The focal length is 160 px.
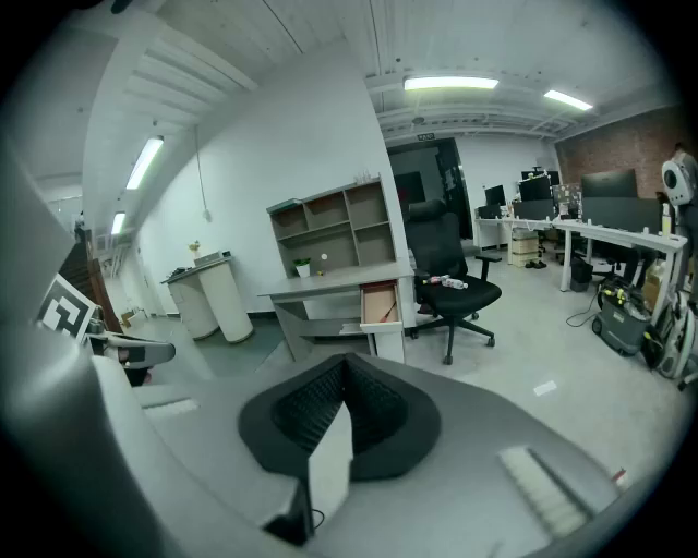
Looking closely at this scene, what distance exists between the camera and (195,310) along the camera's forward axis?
133.4 cm

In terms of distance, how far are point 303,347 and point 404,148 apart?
4220 mm

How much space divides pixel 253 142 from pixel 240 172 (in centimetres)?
32.0

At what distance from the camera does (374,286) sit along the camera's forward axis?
88.9 centimetres

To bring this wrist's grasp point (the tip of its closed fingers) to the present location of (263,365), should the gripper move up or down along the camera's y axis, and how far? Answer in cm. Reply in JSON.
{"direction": "down", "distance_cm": 58.2}

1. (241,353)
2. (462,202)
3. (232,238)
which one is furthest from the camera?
(462,202)

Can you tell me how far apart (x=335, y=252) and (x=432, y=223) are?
88.9 cm

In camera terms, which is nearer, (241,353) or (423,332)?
(241,353)

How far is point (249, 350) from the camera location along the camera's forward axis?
114.5 cm

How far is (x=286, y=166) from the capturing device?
3.901 feet

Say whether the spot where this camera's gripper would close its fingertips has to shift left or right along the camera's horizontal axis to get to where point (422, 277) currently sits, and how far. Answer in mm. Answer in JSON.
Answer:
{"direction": "right", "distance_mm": 487}

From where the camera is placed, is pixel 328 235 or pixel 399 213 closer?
pixel 399 213

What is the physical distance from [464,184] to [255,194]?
376.0cm

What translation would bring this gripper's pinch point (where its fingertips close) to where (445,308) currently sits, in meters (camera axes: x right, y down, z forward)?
(0.609, 0.163, 0.808)

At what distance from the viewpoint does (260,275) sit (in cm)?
155.5

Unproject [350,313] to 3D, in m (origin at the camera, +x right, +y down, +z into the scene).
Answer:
(0.029, 0.341, 1.398)

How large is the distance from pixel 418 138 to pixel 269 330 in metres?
3.926

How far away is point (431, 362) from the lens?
102.5cm

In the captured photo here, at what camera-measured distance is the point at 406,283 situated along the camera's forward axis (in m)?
1.268

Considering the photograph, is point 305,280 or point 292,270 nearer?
point 305,280

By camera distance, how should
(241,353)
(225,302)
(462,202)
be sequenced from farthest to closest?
(462,202) > (225,302) > (241,353)

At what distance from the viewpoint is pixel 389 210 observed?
1.124 meters

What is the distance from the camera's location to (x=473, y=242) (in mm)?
3198

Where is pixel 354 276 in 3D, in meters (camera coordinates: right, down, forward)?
(0.047, 0.015, 1.001)

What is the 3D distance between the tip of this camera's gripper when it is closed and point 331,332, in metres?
1.208

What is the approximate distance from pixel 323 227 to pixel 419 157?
3800 millimetres

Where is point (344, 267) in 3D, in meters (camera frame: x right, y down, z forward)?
(-0.025, -0.050, 1.313)
